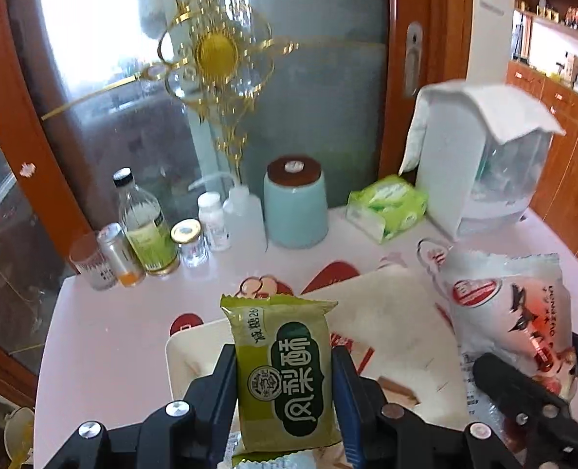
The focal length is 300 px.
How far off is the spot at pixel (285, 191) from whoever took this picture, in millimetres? 457 mm.
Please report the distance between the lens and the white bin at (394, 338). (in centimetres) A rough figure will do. Somewhere near 38 cm.
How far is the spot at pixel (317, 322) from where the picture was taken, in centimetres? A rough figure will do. Roughly 11 cm.
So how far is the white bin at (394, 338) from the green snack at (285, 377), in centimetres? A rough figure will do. Roughly 33 cm in a straight line.
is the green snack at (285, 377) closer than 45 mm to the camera No
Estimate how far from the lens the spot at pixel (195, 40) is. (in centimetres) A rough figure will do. Estimated at 37 cm.
